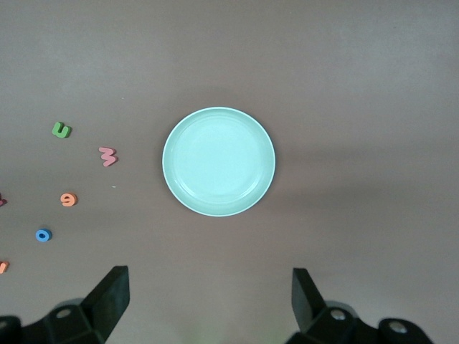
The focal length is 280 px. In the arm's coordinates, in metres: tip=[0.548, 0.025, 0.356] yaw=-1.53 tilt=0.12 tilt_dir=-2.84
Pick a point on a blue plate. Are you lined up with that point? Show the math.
Blue plate: pixel (219, 158)
Spot straight below the gripper: (217, 160)
Gap right in the image ≈ 0.003 m
Gap up in the image ≈ 0.005 m
Image right, in the arm's axes = (cos(yaw), sin(yaw)) = (cos(-1.53), sin(-1.53)) = (0.041, -0.999)
Image up, in the arm's axes = (-sin(yaw), cos(yaw)) = (0.999, 0.041)
Move = gap right × image right + gap up × image up = 0.003 × (0.041, -0.999) + 0.005 × (0.999, 0.041) = (0.005, -0.003) m
New position = tip + move = (0.548, 0.025) + (0.005, -0.003) = (0.553, 0.022) m
Distance to move = √(0.005² + (-0.003)²) = 0.006 m
Lined up (within 0.02 m)? 0.006 < 0.02, so yes
